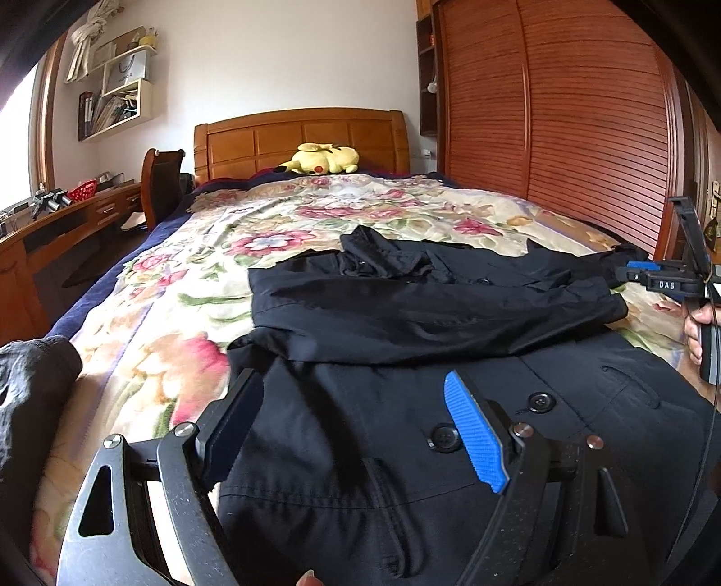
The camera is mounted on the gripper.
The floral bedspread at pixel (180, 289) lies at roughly 41.4 centimeters from the camera.
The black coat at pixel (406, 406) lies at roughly 20.7 centimeters from the camera.
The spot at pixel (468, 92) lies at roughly 111.7 centimeters from the camera.
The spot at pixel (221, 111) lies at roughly 136.3 centimeters from the camera.
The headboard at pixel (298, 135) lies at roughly 152.7 centimeters from the camera.
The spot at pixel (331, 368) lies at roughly 24.6 centimeters from the camera.
